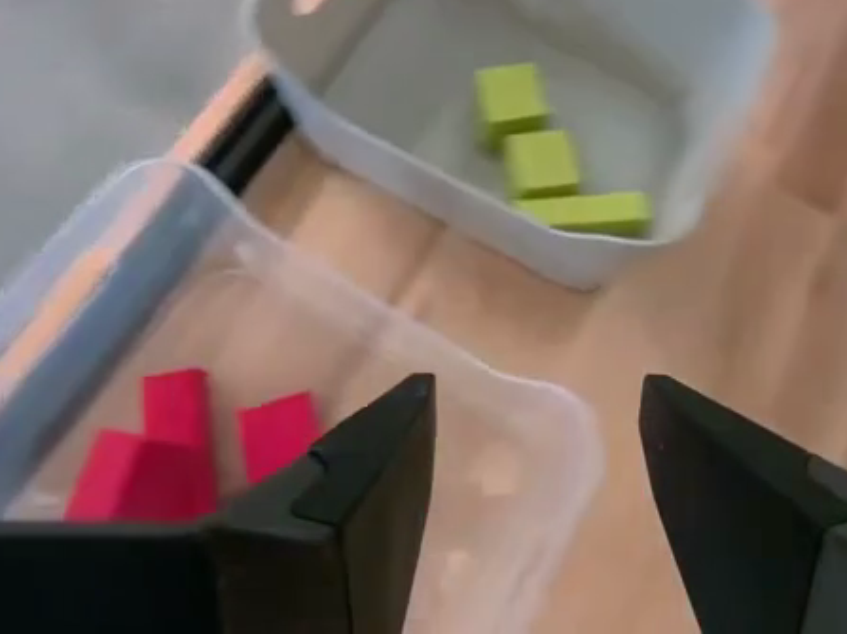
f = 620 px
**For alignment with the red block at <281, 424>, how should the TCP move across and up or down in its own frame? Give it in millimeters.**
You'd move 98 millimeters left and 80 millimeters down.

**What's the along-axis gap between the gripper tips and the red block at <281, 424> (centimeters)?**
Something like 12.3 centimeters.

